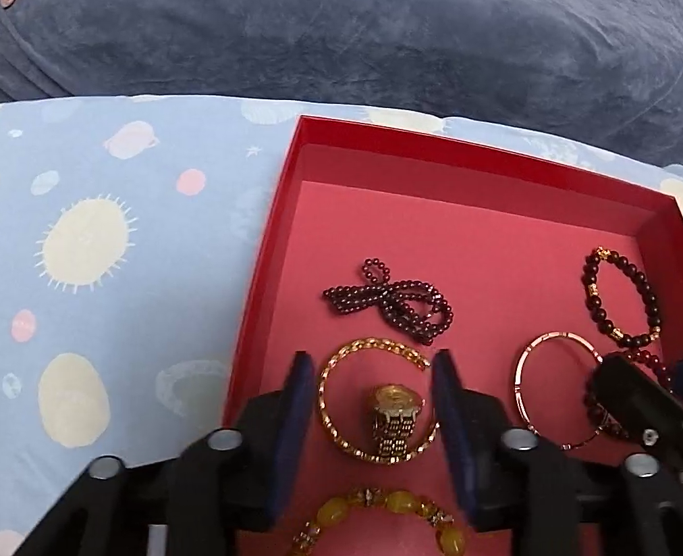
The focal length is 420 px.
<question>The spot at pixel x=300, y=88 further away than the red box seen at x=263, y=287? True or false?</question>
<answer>True</answer>
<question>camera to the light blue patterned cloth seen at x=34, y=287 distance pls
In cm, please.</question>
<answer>Around 19.4 cm</answer>
